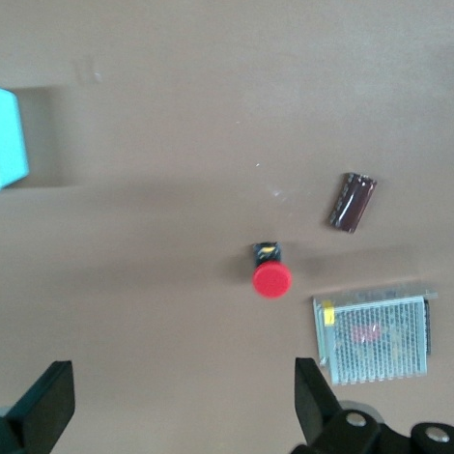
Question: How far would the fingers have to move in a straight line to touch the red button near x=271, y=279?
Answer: 21.9cm, roughly.

